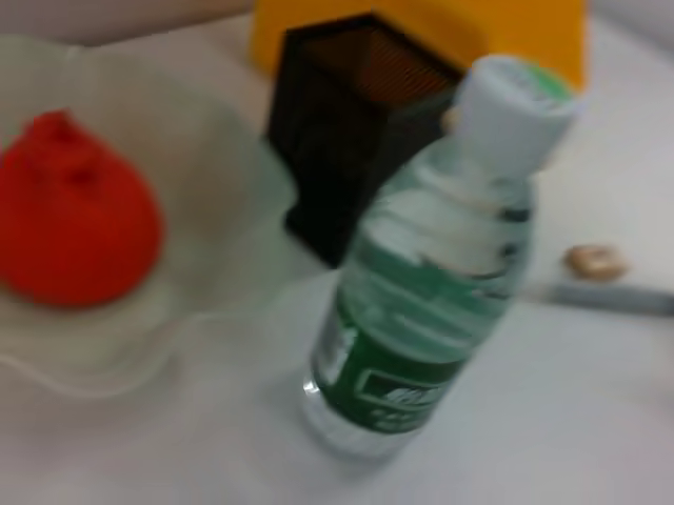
What's the minimum gripper opening that fits around the bottle?
(A) 8.7 cm (B) 3.7 cm (C) 5.6 cm (D) 13.3 cm
C

How far does the camera sit from the bottle?
(A) 20.3 cm (B) 12.0 cm
A

